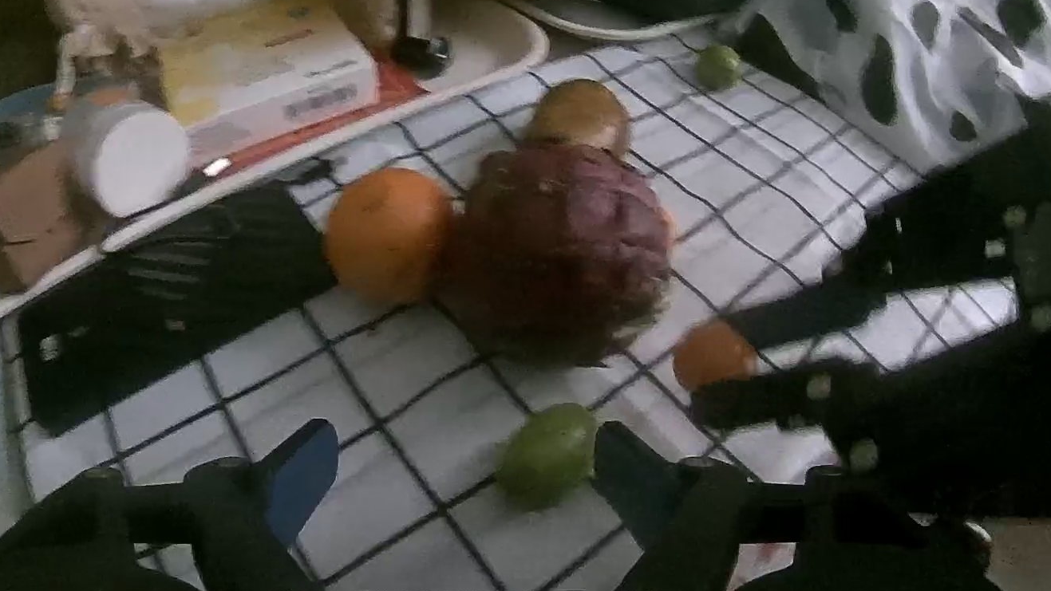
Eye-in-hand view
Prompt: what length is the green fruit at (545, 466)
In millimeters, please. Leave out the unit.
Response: 38

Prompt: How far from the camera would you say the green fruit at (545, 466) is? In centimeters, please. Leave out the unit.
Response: 17.3

